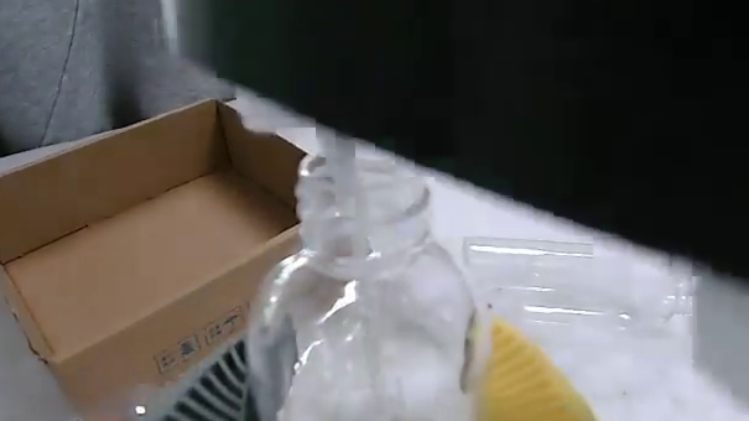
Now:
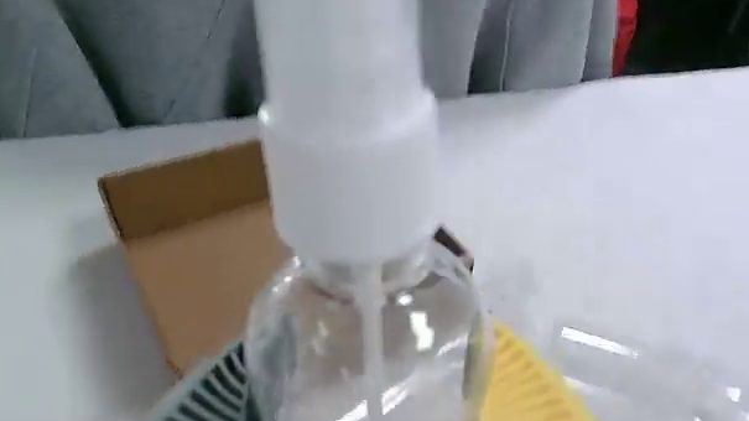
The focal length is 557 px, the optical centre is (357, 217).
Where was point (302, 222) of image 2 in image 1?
moved
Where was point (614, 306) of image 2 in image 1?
[526, 226]
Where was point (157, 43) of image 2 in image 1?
[17, 53]
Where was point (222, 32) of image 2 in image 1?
[86, 31]
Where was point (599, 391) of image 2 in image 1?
[522, 306]
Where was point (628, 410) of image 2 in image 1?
[552, 318]
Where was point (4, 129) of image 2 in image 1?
out of view
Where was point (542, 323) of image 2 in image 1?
[457, 254]
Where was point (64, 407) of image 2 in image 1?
out of view
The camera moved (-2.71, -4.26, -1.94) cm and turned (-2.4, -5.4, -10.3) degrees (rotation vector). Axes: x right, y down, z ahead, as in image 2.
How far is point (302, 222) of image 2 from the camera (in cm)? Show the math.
Same point in image 1: it moved, so can't triangulate
Depth by eye ≈ 8.1 cm
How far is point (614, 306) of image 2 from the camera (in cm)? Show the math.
Same point in image 1: (526, 226)
Lens distortion: small
Corrected for the turn = (526, 226) rotated by (2.4, 5.4, 10.3) degrees = (582, 239)
Disparity in y = 239 − 306 = -67 px
Pixels from centre = 239 − 217 = 22 px
Depth = (focal length × move down − pixels from centre × move ahead) / disparity = (557 × (-4.26) − 22 × (-1.94)) / (-67) = (-2372.82 − (-42.68)) / (-67) = -2330.14 / (-67) = 34.8 cm
